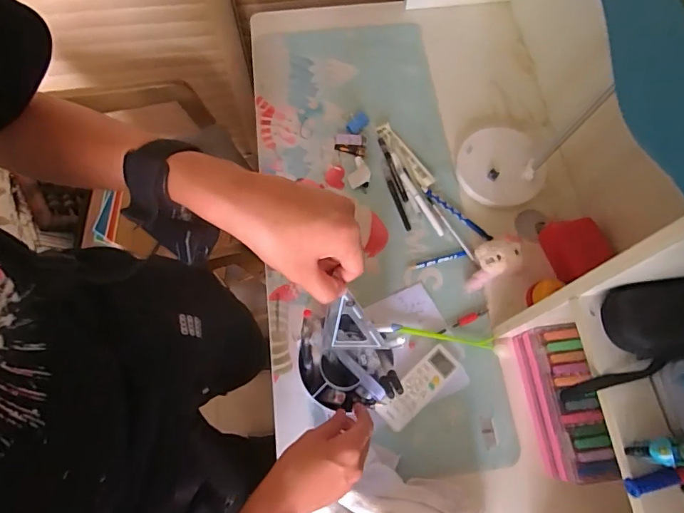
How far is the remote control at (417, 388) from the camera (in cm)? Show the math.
Edges: (383, 421), (452, 354)
True span across the line of sight ≈ 13.2 cm
Apparent span = √((452 - 383)² + (421 - 354)²) = 96 px
Focal length ≈ 440 px
Depth = focal length × true span / apparent span = 440 × 13.2 / 96 = 60.5 cm
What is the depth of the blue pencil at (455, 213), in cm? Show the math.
Edges: (424, 190), (490, 240)
True span across the line of sight ≈ 13.4 cm
Apparent span = √((490 - 424)² + (240 - 190)²) = 83 px
Depth = focal length × true span / apparent span = 440 × 13.4 / 83 = 71.0 cm
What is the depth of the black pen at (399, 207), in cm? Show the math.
Edges: (387, 177), (410, 230)
True span across the line of sight ≈ 9.5 cm
Apparent span = √((410 - 387)² + (230 - 177)²) = 58 px
Depth = focal length × true span / apparent span = 440 × 9.5 / 58 = 72.1 cm
